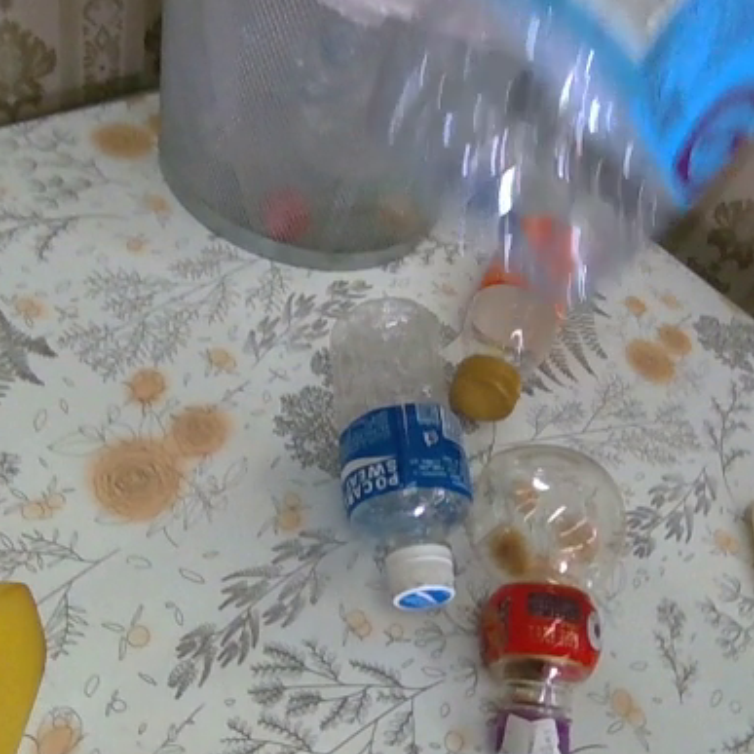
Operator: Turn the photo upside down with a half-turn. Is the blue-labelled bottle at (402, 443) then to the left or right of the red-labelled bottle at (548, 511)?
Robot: Right
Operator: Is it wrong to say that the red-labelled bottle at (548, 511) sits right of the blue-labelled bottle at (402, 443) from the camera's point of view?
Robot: No
